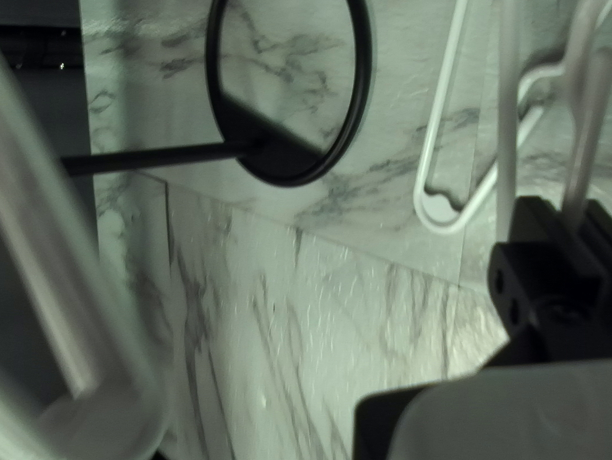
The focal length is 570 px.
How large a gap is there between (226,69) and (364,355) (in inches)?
8.89

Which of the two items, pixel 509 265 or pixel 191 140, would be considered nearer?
pixel 509 265

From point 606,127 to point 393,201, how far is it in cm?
12.2

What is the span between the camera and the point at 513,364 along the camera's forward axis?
0.103 m

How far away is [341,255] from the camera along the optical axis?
37.3 centimetres

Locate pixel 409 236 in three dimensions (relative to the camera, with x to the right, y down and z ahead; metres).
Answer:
(0.059, 0.004, 0.329)

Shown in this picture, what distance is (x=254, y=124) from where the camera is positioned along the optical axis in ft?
1.328

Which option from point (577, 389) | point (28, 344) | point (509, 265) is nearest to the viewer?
point (577, 389)

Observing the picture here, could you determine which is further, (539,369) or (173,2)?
(173,2)

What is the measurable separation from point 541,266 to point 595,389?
60mm

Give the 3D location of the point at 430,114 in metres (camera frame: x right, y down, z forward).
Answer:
(0.064, -0.059, 0.300)

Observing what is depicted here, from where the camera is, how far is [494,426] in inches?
2.91

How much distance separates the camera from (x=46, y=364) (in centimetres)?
75.7

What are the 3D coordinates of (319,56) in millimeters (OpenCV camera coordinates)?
(8, -105, 358)

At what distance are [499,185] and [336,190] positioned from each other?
0.128 meters

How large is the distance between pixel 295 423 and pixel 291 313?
8.8 centimetres

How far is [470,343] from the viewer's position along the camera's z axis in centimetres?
30.9

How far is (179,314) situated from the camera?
1.790 feet

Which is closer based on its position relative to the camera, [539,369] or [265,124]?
[539,369]

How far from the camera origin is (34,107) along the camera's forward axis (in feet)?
2.273

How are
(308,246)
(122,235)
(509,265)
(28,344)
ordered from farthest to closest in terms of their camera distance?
(28,344) → (122,235) → (308,246) → (509,265)

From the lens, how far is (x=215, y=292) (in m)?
0.493

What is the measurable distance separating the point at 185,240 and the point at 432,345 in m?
0.263
